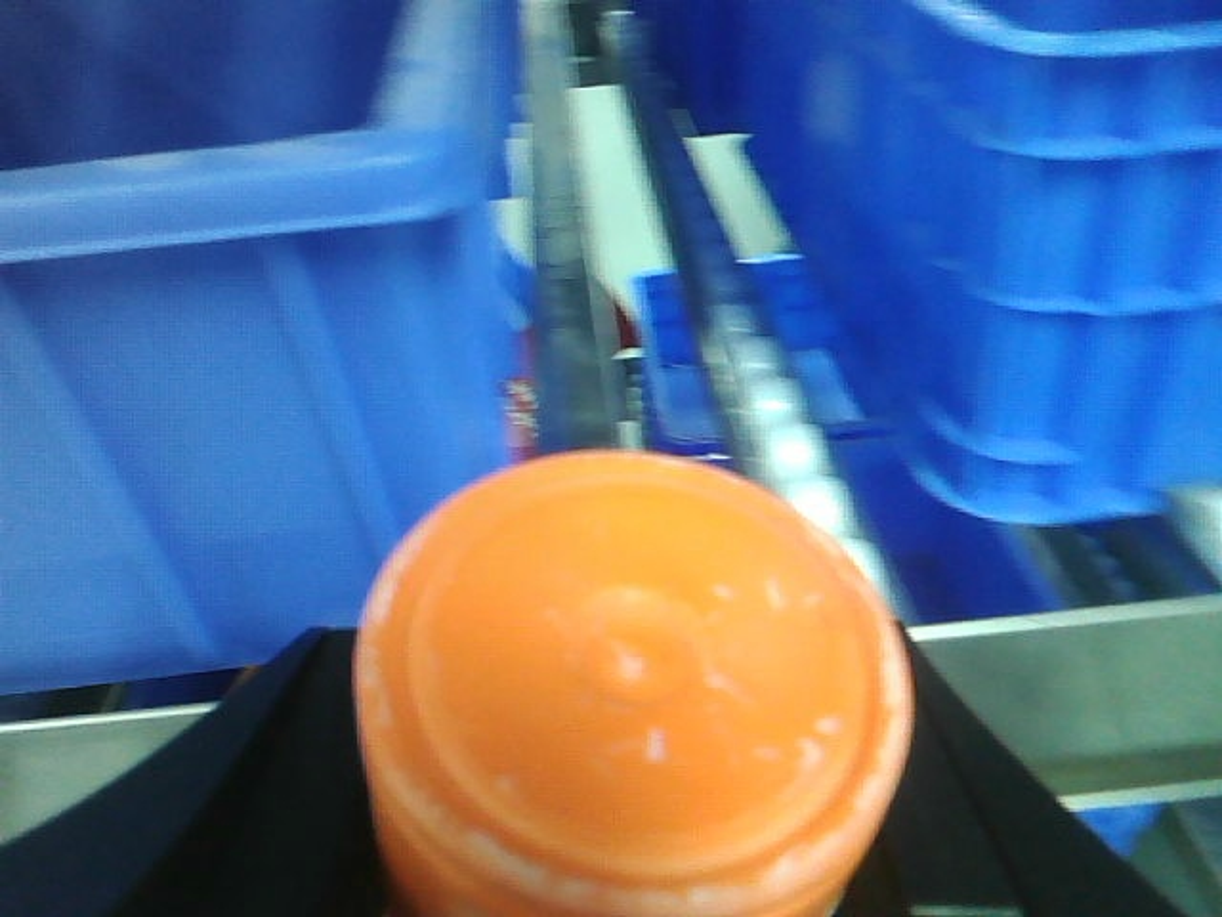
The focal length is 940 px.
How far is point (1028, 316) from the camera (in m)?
0.294
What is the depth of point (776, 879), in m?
0.069
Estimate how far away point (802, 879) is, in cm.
7.0
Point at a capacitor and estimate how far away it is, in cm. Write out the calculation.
Location: (631, 669)
Edge pixels: (354, 683), (909, 683)
Size in pixels = 909 - 354 = 555 px
Physical size ~ 4.8 cm
Distance from the camera = focal length * physical size / size in pixels = 940 * 4.8 / 555 = 8.1 cm
